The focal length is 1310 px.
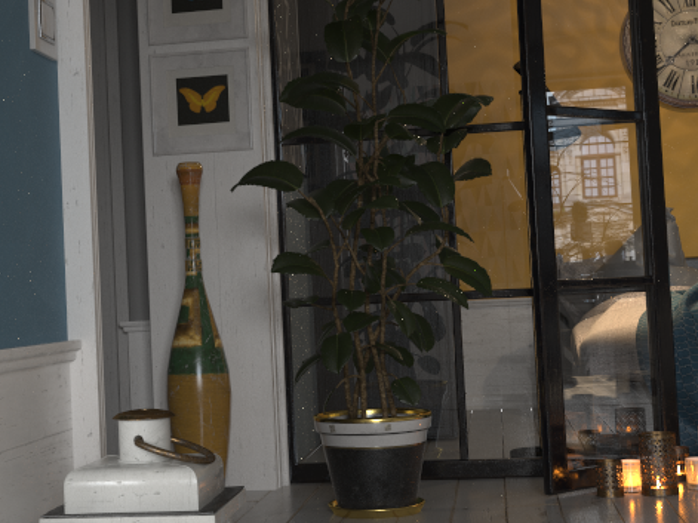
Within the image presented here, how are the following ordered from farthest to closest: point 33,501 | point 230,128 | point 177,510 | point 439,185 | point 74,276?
point 230,128 > point 439,185 > point 74,276 > point 33,501 > point 177,510

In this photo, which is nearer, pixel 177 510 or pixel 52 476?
pixel 177 510

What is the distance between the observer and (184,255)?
15.0 feet

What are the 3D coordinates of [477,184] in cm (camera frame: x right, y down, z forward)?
(45, -27, 462)

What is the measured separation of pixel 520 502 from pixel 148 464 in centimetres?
213

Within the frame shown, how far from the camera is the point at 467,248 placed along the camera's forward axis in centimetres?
461

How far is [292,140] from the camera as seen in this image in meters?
4.68

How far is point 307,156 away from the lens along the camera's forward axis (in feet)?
15.4

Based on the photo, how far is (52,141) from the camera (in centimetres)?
243

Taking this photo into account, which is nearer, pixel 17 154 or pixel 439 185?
pixel 17 154

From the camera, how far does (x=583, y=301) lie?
14.0 feet

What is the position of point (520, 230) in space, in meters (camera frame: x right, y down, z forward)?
(0.59, -0.11, 4.59)

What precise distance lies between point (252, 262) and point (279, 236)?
0.62 feet

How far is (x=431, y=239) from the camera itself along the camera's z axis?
182 inches

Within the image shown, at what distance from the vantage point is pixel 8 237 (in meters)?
2.18

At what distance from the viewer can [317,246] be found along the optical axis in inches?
160

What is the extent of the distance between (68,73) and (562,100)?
2155 millimetres

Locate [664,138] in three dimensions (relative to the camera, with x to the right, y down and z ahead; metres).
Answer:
(1.69, -0.66, 7.16)

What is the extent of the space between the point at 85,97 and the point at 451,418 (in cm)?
245

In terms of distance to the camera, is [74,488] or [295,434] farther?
[295,434]

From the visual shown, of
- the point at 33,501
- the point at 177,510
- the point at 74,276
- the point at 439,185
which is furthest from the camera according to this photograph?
the point at 439,185

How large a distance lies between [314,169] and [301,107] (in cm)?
35

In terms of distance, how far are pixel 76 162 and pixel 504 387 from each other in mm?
2444
